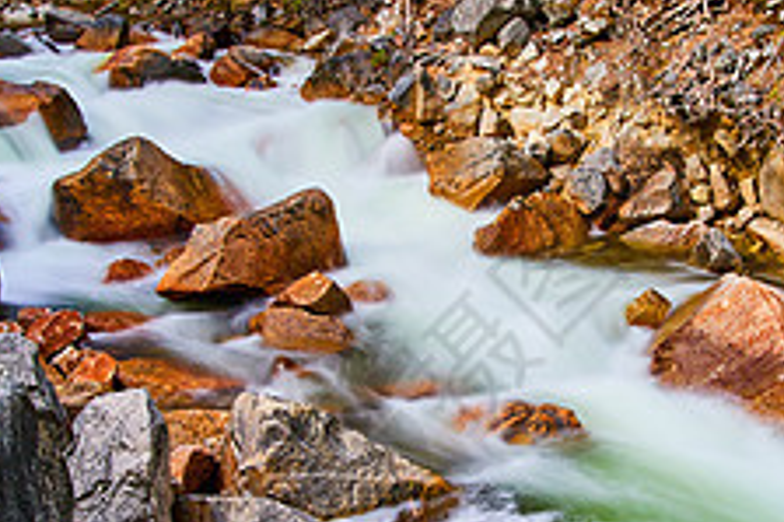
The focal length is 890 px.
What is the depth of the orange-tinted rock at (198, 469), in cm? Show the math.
Opposite edges: (171, 471), (221, 471)
Physical size ≈ 29.0 cm
Size in the image = 221 − 171 = 50 px
Distance = focal length × physical size ÷ size in the image = 890 × 29.0 ÷ 50 = 516.2 cm
